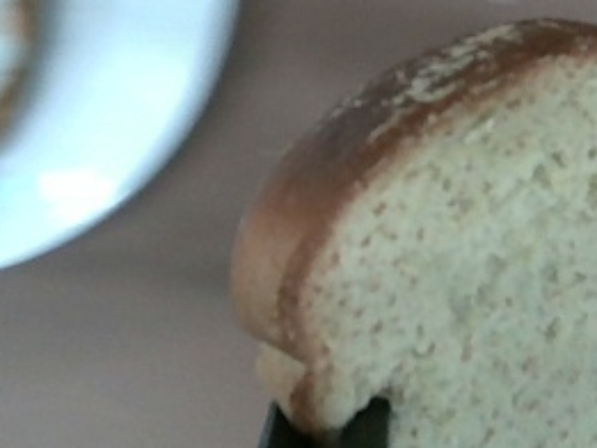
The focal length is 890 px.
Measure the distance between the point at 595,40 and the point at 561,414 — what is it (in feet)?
0.27

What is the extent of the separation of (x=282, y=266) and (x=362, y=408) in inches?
1.23

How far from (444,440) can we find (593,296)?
0.137ft

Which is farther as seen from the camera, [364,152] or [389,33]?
[389,33]

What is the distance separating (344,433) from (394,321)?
0.02 metres

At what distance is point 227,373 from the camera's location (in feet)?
1.18

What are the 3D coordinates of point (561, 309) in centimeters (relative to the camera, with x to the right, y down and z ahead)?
(5.2, 1.7, 17.4)

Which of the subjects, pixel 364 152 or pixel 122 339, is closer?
pixel 364 152

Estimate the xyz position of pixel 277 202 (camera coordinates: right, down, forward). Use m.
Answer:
(-0.003, -0.004, 0.148)

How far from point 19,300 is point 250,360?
88mm

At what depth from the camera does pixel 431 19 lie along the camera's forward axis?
0.30 metres

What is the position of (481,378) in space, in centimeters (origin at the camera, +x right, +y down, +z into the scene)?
(3.5, 2.9, 17.0)

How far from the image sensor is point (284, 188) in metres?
0.15

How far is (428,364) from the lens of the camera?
161 mm

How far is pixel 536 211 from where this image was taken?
0.523 ft

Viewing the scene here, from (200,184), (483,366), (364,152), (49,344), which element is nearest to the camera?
(364,152)

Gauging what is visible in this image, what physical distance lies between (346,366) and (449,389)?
26 mm

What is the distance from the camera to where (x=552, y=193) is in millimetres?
160

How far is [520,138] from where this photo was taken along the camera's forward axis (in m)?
0.15

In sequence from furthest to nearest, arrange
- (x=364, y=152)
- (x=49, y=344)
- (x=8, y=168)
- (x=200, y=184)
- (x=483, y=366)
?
(x=49, y=344)
(x=200, y=184)
(x=8, y=168)
(x=483, y=366)
(x=364, y=152)

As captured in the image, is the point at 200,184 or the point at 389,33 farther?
the point at 200,184

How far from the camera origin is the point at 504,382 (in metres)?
0.17

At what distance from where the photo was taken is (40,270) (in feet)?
1.10
